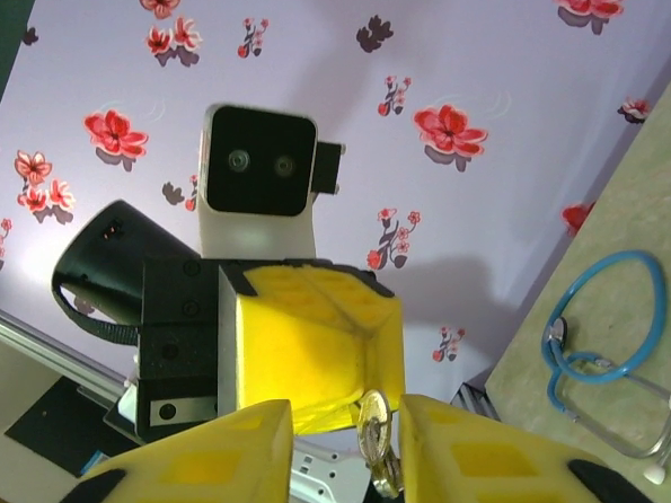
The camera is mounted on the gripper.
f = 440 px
[INFO] deeper object, point (360,362) vs point (97,283): point (97,283)
[INFO] deeper object, point (500,184) vs point (220,425): point (500,184)
[INFO] deeper object, point (148,195) vs point (153,388): point (148,195)
[INFO] point (291,34) camera range: 0.687 m
[INFO] line length point (148,195) to point (220,425): 0.745 m
